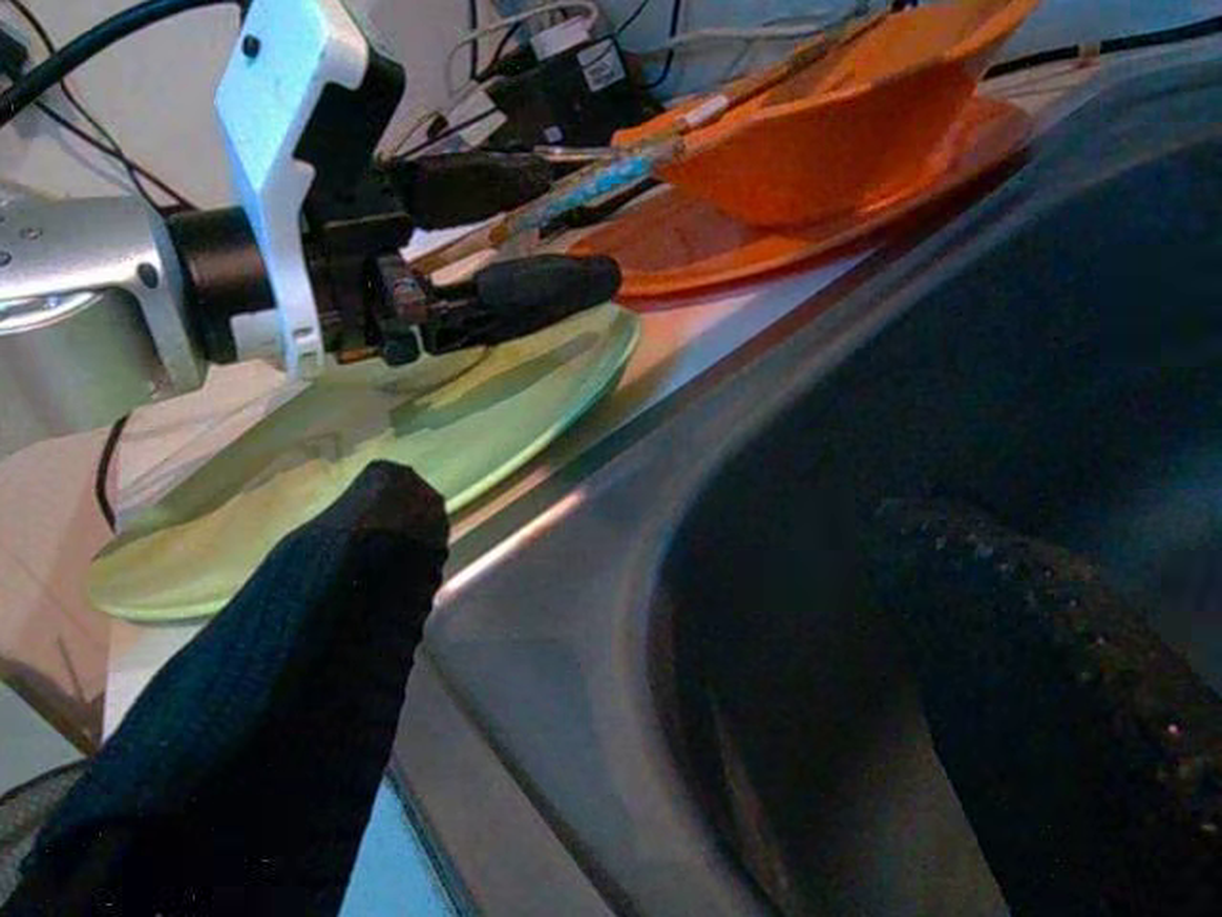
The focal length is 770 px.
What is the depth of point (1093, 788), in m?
0.061
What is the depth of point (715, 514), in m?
0.220
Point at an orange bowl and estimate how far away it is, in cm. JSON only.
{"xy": [846, 138], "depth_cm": 29.7}
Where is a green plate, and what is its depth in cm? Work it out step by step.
Location: (188, 553)
Opposite edges: (91, 573), (634, 342)
Apparent size = √((634 - 91)² + (573 - 342)²) = 590 px
Real size ≈ 22.1 cm
Depth = focal length × real size / apparent size = 770 × 22.1 / 590 = 28.8 cm
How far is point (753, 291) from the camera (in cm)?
31.4
